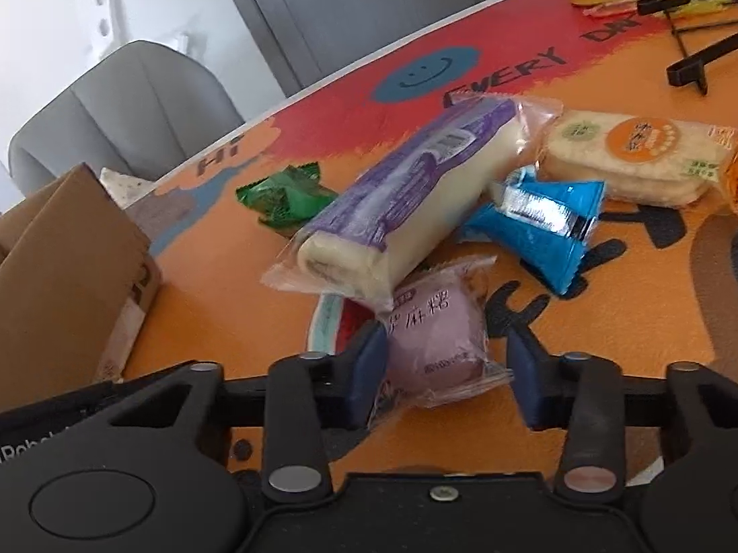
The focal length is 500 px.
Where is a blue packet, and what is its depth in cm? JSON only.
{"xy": [543, 221], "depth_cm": 18.1}
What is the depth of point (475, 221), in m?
0.199
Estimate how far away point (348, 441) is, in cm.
16.2
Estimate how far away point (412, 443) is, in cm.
15.3
